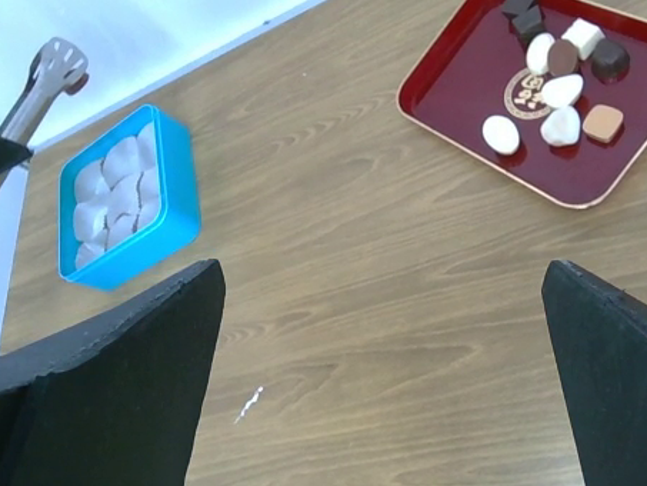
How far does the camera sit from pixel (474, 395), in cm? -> Approximately 39.8 cm
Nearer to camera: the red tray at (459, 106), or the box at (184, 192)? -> The red tray
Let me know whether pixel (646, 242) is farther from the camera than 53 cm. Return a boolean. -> False
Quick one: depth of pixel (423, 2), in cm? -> Approximately 56.2 cm
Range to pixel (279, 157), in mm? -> Approximately 598 mm
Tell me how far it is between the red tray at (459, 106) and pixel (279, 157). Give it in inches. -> Approximately 7.7 in
